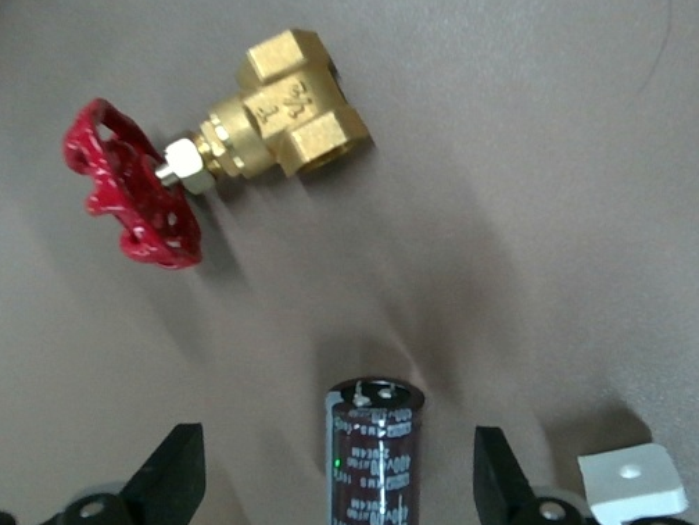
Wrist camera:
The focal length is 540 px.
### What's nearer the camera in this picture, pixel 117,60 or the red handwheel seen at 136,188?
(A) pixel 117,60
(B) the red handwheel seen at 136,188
(B)

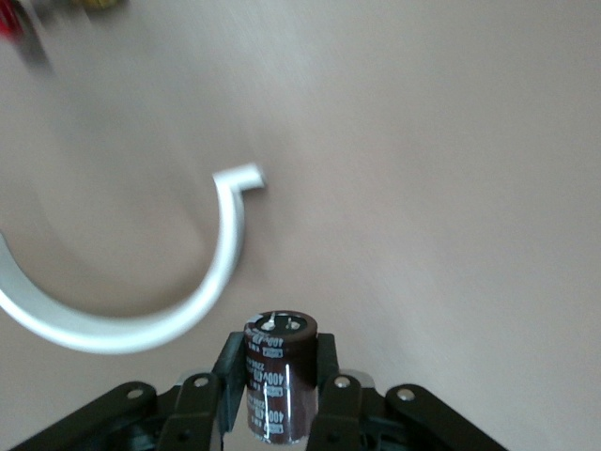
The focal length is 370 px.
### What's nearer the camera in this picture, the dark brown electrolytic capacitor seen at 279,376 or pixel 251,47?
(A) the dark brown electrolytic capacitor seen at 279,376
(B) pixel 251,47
(A)

